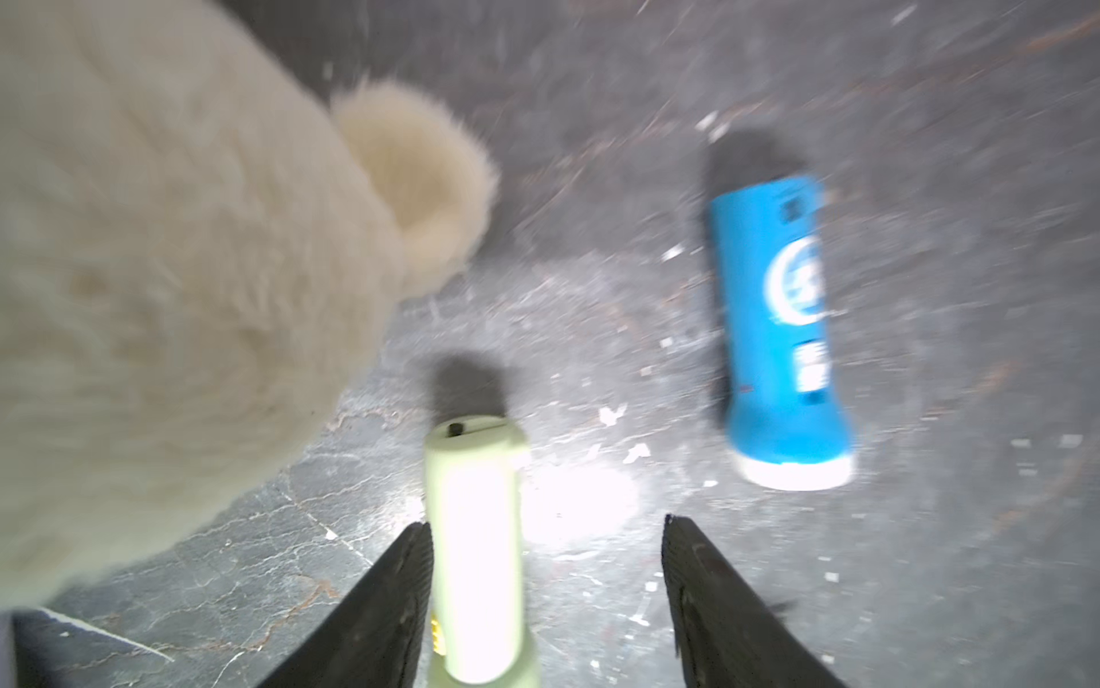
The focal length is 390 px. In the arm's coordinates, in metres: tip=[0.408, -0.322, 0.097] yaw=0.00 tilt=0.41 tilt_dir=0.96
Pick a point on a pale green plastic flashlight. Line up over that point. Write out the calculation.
Pale green plastic flashlight: pixel (475, 450)
Spot straight below the gripper: (516, 450)
Gap right in the image ≈ -0.015 m
Gap up in the image ≈ 0.005 m
Image right, in the arm's axes = (cos(yaw), sin(yaw)) = (cos(0.00), sin(0.00)) = (1.000, 0.000)
Image up, in the arm's axes = (-sin(yaw), cos(yaw)) = (0.000, 1.000)
Move = gap right × image right + gap up × image up = -0.015 × (1.000, 0.000) + 0.005 × (0.000, 1.000) = (-0.015, 0.005) m
Target = tip + move = (0.408, -0.322) + (-0.015, 0.005) = (0.393, -0.317) m
Distance to move = √((-0.015)² + 0.005²) = 0.016 m
Lined up before moving (within 0.02 m)? 0.016 < 0.02, so yes
